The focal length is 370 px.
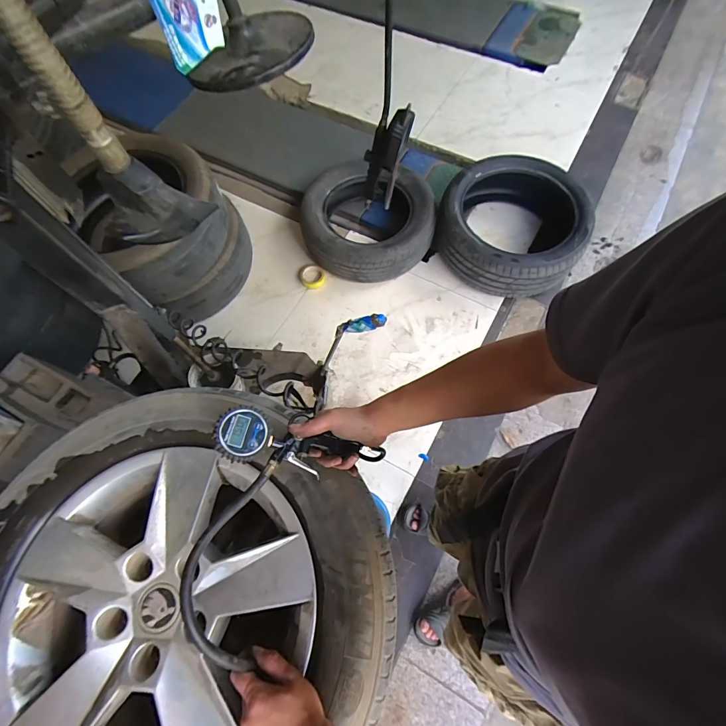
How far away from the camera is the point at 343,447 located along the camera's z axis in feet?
1.687

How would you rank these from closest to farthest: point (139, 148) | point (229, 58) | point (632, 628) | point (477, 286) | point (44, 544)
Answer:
point (632, 628), point (44, 544), point (229, 58), point (139, 148), point (477, 286)

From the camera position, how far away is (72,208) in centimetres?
76.7

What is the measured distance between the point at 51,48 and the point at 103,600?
597 mm

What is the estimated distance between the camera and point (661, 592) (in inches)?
7.90

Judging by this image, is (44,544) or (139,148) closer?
(44,544)

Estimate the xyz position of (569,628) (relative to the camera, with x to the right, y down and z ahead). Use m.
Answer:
(0.151, 0.194, 0.274)

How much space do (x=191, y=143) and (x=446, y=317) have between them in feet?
5.485

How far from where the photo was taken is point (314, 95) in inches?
76.32

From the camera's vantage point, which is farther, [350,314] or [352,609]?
[350,314]

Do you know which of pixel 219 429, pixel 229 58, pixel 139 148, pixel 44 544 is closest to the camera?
pixel 219 429

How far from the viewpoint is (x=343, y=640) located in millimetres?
449

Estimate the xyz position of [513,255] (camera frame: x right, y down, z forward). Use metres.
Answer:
(0.572, -0.406, 1.421)

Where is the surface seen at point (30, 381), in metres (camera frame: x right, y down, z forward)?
(-0.788, 0.043, 0.890)

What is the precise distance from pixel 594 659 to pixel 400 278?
1.470 m

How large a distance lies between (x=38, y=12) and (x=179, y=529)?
0.674 m

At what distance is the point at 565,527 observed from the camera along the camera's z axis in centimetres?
27.1

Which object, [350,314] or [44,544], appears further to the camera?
[350,314]

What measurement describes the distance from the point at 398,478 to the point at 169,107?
202.1cm

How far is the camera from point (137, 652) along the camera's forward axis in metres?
0.458

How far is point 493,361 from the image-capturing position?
0.457 meters

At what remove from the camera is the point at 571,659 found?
27.4cm

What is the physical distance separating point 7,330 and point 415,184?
154.4cm
